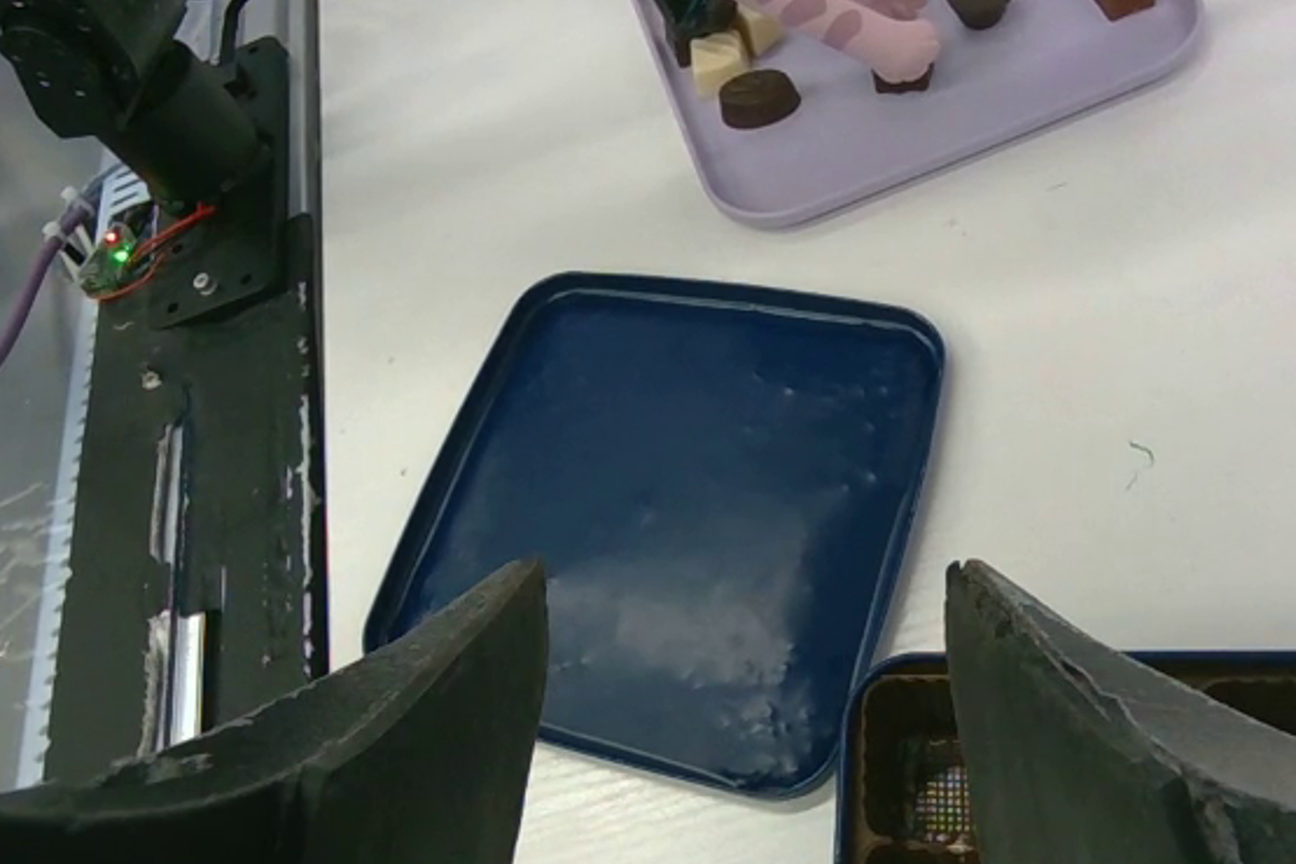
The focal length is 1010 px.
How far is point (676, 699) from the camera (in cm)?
33.9
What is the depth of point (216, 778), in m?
0.07
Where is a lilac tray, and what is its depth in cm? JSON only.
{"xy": [1030, 71], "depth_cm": 43.1}
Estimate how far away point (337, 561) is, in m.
0.40
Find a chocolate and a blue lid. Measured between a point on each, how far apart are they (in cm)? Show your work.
Chocolate: pixel (755, 99), depth ≈ 44.6 cm
Blue lid: pixel (687, 449), depth ≈ 38.5 cm
Offset in the image plane ≈ 15.8 cm
Depth offset = 44.6 - 38.5 = 6.1 cm
Total distance = √(offset in the image plane² + depth offset²) = √(15.8² + 6.1²) = 16.9 cm
